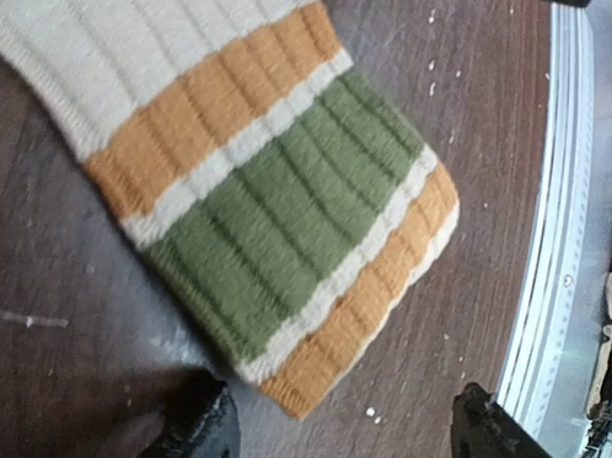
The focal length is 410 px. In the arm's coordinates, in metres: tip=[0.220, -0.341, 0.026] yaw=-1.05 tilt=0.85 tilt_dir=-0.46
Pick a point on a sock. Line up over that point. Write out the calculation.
Sock: pixel (156, 10)
Where the gripper would land: (289, 376)
Gap right in the image: about -0.042 m
Gap up in the image: about 0.091 m
Image right, in the arm's axes = (cos(yaw), sin(yaw)) = (cos(-1.05), sin(-1.05)) = (0.498, -0.867)
Image up, in the arm's axes = (-sin(yaw), cos(yaw)) = (0.867, 0.498)
Move = gap right * image right + gap up * image up = -0.042 * (0.498, -0.867) + 0.091 * (0.867, 0.498) = (0.058, 0.082) m
New position = tip + move = (0.220, -0.341) + (0.058, 0.082) = (0.278, -0.259) m
Length of the move = sqrt(0.058^2 + 0.082^2) = 0.100 m
Lined up already (within 0.02 m)? 0.100 >= 0.02, so no
